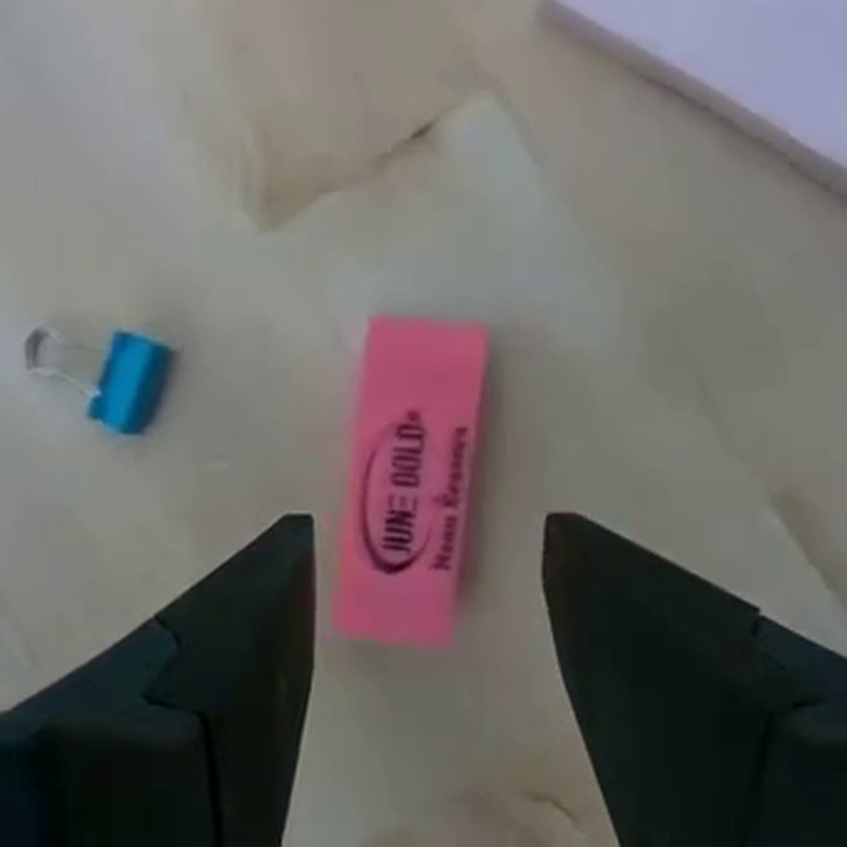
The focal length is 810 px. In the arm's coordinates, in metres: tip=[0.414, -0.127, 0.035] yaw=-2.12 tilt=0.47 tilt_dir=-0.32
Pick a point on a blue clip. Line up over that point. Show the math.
Blue clip: pixel (115, 382)
Going straight down, the gripper lands at: (437, 541)
Gap right in the picture ≈ -0.053 m
Gap up in the picture ≈ 0.026 m
Picture right, in the arm's axes = (cos(yaw), sin(yaw)) = (cos(-2.12), sin(-2.12)) = (-0.522, -0.853)
Picture up, in the arm's axes = (-sin(yaw), cos(yaw)) = (0.853, -0.522)
Move = gap right × picture right + gap up × picture up = -0.053 × (-0.522, -0.853) + 0.026 × (0.853, -0.522) = (0.050, 0.032) m
Goal = tip + move = (0.414, -0.127) + (0.050, 0.032) = (0.464, -0.095) m
Length of the move = √(0.050² + 0.032²) = 0.059 m
Lined up before the move (within 0.02 m)? 0.059 ≥ 0.02, so no
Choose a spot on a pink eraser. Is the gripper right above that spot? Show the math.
Pink eraser: pixel (412, 474)
Going straight down, the gripper lands at: (437, 541)
Gap right in the picture ≈ -0.004 m
Gap up in the picture ≈ 0.010 m
Picture right, in the arm's axes = (cos(yaw), sin(yaw)) = (cos(-2.12), sin(-2.12)) = (-0.522, -0.853)
Picture up, in the arm's axes = (-sin(yaw), cos(yaw)) = (0.853, -0.522)
Move = gap right × picture right + gap up × picture up = -0.004 × (-0.522, -0.853) + 0.010 × (0.853, -0.522) = (0.011, -0.002) m
Goal = tip + move = (0.414, -0.127) + (0.011, -0.002) = (0.425, -0.129) m
Length of the move = √(0.011² + (-0.002)²) = 0.011 m
Lined up (within 0.02 m)? 0.011 < 0.02, so yes
